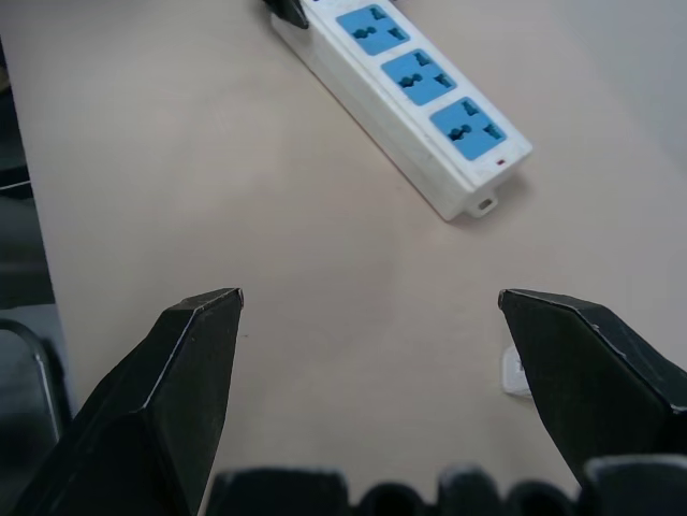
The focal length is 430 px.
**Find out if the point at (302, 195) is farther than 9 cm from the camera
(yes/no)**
yes

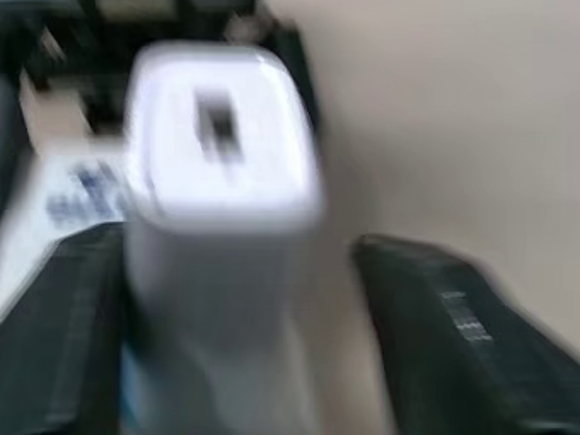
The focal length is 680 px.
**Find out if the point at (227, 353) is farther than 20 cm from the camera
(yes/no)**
no

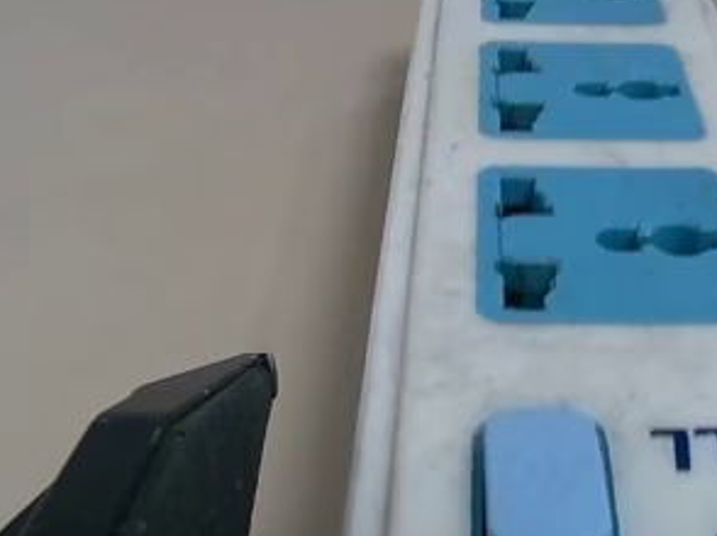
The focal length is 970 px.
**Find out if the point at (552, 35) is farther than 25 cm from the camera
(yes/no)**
no

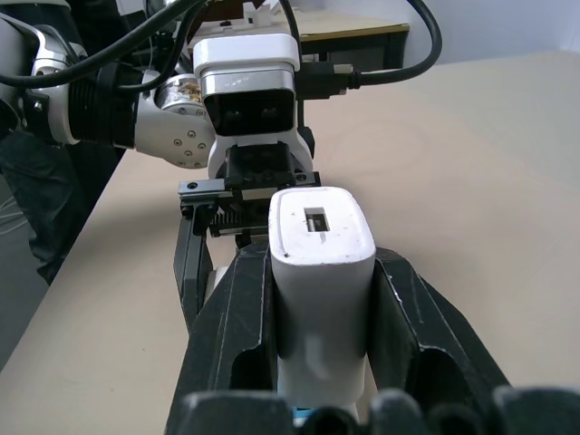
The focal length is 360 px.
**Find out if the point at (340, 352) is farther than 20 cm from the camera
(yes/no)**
no

